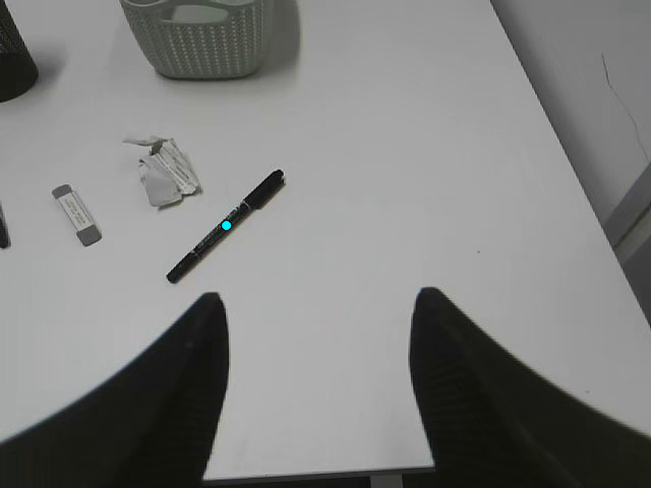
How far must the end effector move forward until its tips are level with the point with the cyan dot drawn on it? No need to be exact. Approximately 0.28m
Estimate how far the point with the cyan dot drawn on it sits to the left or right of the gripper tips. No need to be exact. 0.07m left
